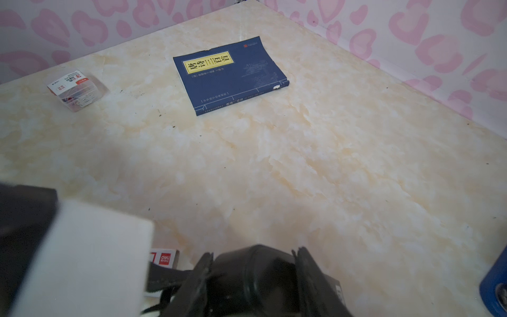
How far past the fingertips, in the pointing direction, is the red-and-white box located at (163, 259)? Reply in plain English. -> Approx. 2.3 in.
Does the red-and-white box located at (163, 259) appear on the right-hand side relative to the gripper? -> No
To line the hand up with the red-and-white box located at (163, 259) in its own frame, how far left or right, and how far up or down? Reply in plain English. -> Move 3.5 in to the left and 3.2 in down.
